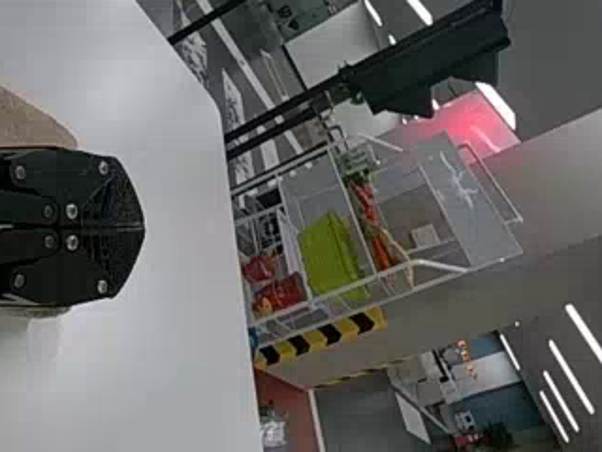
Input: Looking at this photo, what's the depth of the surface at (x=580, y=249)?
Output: 2.00m
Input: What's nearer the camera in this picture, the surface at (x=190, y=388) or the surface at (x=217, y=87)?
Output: the surface at (x=190, y=388)
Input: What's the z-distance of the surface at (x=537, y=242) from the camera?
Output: 2.03m
